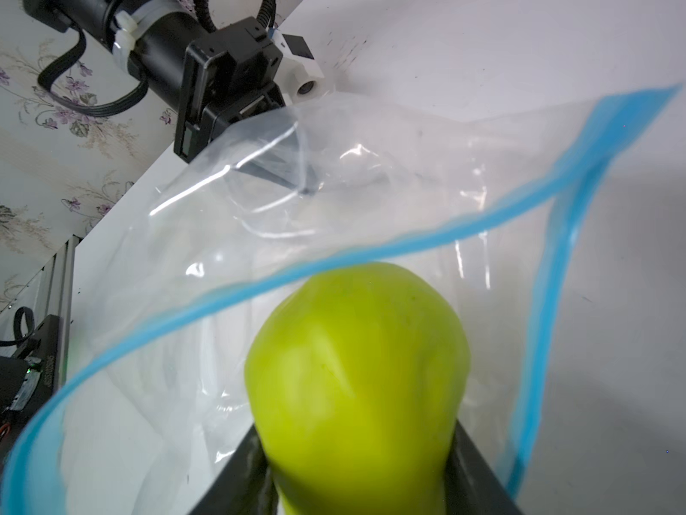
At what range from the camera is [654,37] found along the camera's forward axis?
6.21 inches

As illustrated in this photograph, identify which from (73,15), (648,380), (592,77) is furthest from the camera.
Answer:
(73,15)

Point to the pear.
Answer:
[355, 383]

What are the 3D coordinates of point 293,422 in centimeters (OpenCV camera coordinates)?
(-1.1, 3.4, 6.5)

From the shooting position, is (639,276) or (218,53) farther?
(218,53)

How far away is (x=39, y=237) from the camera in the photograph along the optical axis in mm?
519

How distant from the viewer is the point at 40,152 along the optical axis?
0.476 meters

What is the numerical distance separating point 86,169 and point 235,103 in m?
0.482

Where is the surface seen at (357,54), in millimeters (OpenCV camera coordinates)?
(17, -220, 333)

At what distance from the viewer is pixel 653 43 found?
156mm

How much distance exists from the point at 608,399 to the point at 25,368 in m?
0.481

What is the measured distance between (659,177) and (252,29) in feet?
0.793

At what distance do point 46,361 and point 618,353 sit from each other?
49.1cm

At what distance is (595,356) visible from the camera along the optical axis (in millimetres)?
109

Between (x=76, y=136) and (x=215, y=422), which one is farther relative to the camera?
(x=76, y=136)

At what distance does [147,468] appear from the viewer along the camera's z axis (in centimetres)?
20.2

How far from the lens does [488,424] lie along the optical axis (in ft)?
0.381

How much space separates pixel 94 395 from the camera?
10.82 inches
